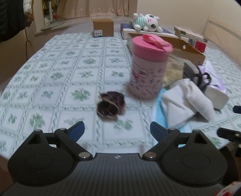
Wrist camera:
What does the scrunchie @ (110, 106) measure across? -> 60 mm
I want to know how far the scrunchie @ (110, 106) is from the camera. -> 221 mm
